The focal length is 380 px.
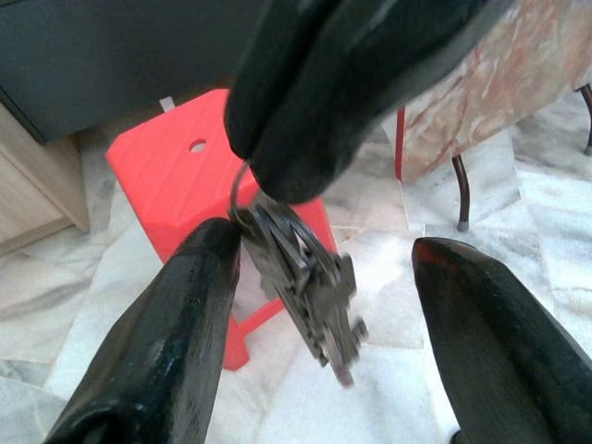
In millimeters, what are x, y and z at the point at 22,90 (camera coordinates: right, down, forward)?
(-684, -328, 927)

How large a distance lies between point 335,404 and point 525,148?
93.1 centimetres

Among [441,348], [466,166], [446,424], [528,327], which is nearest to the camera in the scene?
[528,327]

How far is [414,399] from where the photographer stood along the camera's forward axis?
74.1cm

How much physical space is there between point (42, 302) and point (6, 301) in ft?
0.351

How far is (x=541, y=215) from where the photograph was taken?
3.196ft

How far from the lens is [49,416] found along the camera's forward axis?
81.1cm

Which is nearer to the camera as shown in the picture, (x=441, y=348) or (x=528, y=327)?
(x=528, y=327)

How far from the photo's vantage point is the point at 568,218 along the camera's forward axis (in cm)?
96.2

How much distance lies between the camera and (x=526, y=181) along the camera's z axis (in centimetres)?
104.8

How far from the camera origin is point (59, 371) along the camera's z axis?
869 mm

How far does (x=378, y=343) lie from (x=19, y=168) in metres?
0.932

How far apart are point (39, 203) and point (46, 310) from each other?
280 millimetres

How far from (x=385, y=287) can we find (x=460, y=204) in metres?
0.335

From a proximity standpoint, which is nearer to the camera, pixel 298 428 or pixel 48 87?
pixel 298 428

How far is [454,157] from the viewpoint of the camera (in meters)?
0.892

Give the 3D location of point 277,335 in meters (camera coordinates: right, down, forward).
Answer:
(-0.050, 0.257, 0.856)

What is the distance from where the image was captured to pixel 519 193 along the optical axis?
40.39 inches

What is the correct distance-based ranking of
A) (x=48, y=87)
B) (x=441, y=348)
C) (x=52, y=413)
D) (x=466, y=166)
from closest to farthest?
(x=441, y=348) < (x=52, y=413) < (x=48, y=87) < (x=466, y=166)

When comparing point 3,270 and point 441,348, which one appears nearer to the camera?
point 441,348

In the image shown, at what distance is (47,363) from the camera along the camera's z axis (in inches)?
34.79

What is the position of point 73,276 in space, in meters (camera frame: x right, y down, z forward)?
(-0.618, 0.148, 1.028)

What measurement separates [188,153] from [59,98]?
634 millimetres
